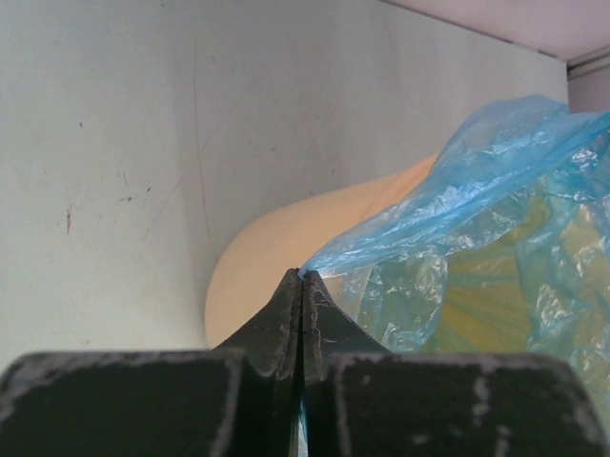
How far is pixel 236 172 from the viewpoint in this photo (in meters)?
0.405

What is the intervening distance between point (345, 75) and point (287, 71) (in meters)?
0.077

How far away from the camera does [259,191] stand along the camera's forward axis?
0.416m

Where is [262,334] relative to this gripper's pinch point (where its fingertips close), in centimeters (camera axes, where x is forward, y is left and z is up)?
(-6.2, 0.8, -0.5)

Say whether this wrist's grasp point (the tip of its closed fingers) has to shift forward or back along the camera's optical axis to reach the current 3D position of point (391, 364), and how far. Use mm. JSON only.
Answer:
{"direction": "back", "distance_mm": 116}

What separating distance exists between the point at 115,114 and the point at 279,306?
31.4 cm

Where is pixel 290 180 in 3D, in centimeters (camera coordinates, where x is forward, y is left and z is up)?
(43.4, 1.6, 5.1)

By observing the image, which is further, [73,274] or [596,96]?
[596,96]

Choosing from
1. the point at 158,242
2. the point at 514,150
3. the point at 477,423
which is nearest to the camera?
the point at 477,423

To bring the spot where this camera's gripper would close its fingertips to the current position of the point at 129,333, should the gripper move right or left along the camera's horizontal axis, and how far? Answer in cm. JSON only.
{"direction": "left", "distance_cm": 15.0}

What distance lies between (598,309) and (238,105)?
1.129ft

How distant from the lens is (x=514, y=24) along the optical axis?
598 millimetres

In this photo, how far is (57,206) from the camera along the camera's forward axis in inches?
12.84

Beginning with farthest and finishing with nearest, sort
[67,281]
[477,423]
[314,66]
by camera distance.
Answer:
1. [314,66]
2. [67,281]
3. [477,423]

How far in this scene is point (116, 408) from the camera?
0.031m

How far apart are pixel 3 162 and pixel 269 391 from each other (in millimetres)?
354

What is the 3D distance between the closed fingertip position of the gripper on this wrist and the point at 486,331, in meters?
0.166

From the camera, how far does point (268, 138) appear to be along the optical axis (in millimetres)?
424

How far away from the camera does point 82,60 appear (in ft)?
1.114

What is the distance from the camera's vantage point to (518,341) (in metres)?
0.263

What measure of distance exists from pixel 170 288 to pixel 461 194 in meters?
0.281

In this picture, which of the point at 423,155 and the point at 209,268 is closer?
the point at 209,268

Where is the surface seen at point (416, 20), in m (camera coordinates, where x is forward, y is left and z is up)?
(0.539, -0.148, 0.276)

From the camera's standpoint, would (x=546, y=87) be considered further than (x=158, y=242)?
Yes

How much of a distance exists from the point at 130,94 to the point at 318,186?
0.206m

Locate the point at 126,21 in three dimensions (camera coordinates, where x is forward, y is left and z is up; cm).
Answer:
(35.8, 15.7, 18.2)

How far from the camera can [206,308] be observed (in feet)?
1.210
